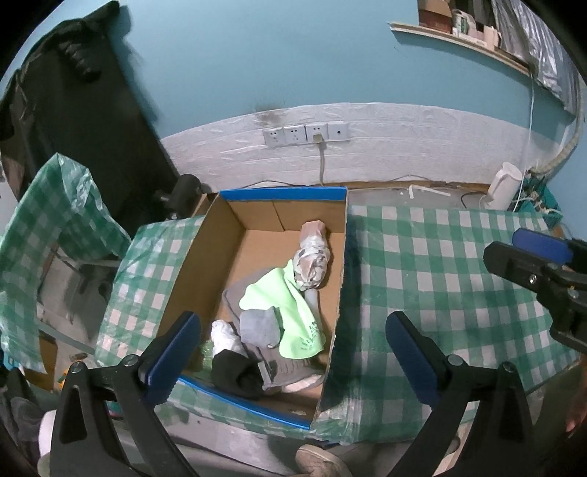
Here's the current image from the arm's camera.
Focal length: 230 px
The camera is separated from the surface at 347,288 by 33.4 centimetres.
Seen from the camera, the surface at 303,239 lies at a depth of 37.5 centimetres.
The surface at 386,188 appears at a camera distance of 95.7 centimetres.
The distance from the camera to the surface at 183,194 minus the distance to the surface at 371,244 comes out to 52.5 centimetres.
